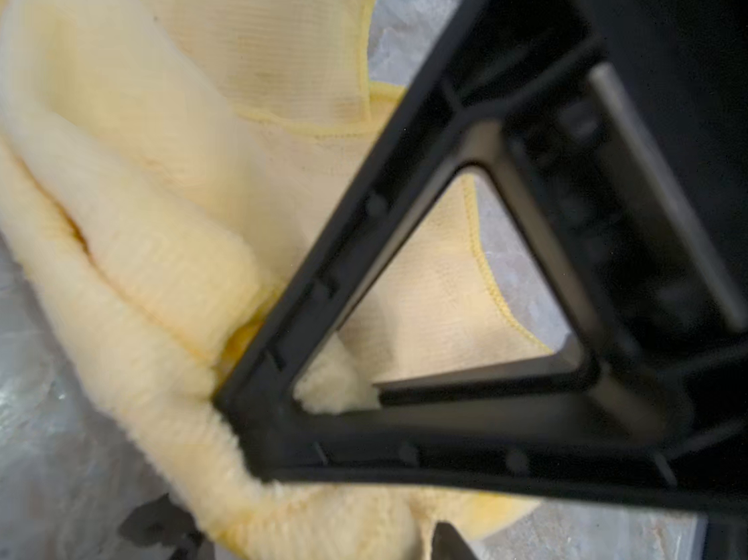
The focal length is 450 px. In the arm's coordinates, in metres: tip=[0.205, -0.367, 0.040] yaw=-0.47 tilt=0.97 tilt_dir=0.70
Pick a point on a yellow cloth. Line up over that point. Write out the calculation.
Yellow cloth: pixel (171, 109)
Where the gripper would land: (327, 535)
Gap right in the image ≈ -0.044 m
Gap up in the image ≈ 0.078 m
Image right, in the arm's axes = (cos(yaw), sin(yaw)) = (cos(-0.47), sin(-0.47)) = (0.892, -0.453)
Image up, in the arm's axes = (-sin(yaw), cos(yaw)) = (0.453, 0.892)
Move = gap right × image right + gap up × image up = -0.044 × (0.892, -0.453) + 0.078 × (0.453, 0.892) = (-0.004, 0.090) m
Goal = tip + move = (0.205, -0.367) + (-0.004, 0.090) = (0.201, -0.277) m
Distance to move = √((-0.004)² + 0.090²) = 0.090 m
Lined up already (within 0.02 m)? 0.090 ≥ 0.02, so no
